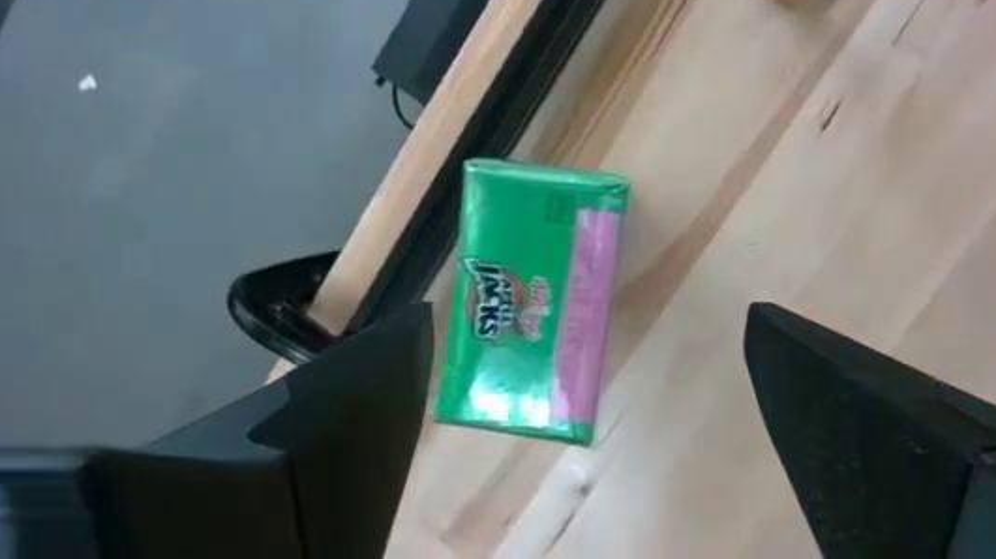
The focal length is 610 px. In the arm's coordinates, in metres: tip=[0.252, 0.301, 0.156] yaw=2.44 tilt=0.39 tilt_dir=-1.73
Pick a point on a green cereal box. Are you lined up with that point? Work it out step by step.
Green cereal box: at (541, 214)
Where the gripper would land: (620, 299)
Offset right in the picture ~ -0.019 m
Offset up in the picture ~ 0.021 m
Picture right, in the arm's axes = (cos(yaw), sin(yaw)) = (cos(2.44), sin(2.44)) = (-0.764, 0.645)
Picture up, in the arm's axes = (-sin(yaw), cos(yaw)) = (-0.645, -0.764)
Move = offset right * picture right + offset up * picture up = -0.019 * (-0.764, 0.645) + 0.021 * (-0.645, -0.764) = (0.001, -0.028) m
Target = tip + move = (0.252, 0.301) + (0.001, -0.028) = (0.253, 0.273) m
Length of the move = sqrt(0.001**2 + (-0.028)**2) = 0.028 m
Lined up (within 0.02 m)? 0.028 >= 0.02, so no
